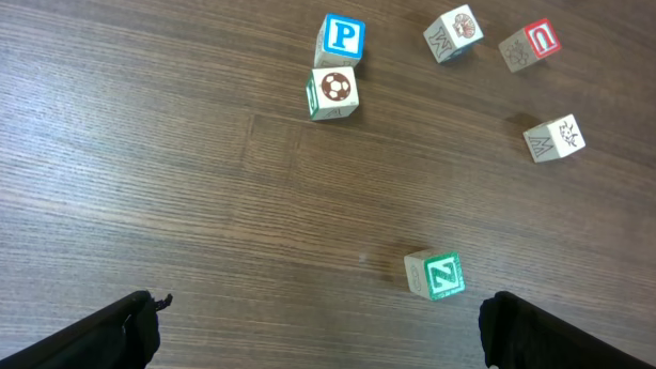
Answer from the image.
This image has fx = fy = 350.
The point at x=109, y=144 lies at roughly 9.3 inches from the camera.
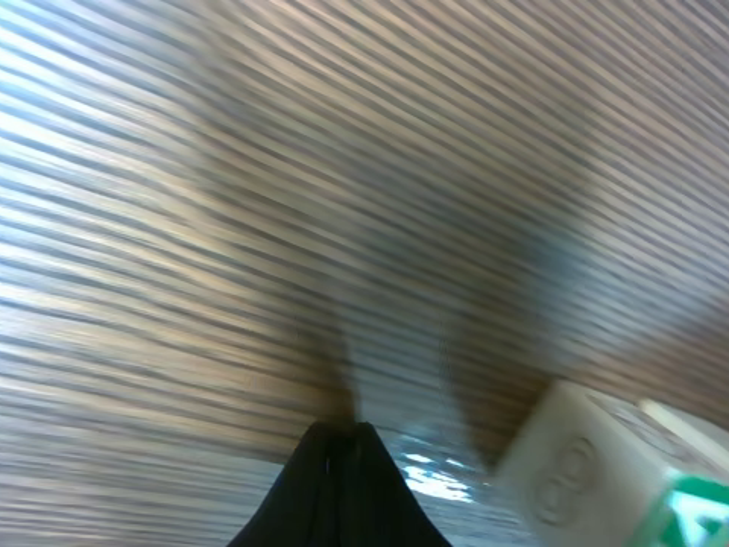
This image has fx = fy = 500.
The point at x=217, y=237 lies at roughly 2.9 inches from the camera.
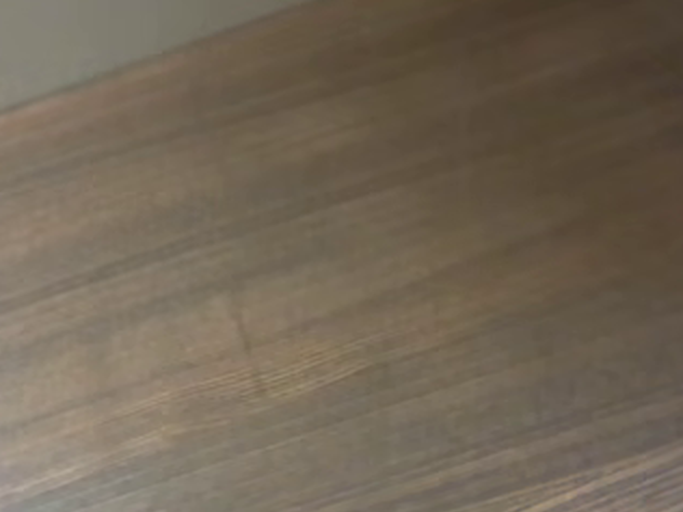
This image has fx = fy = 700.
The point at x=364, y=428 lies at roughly 17.9 inches from the camera.
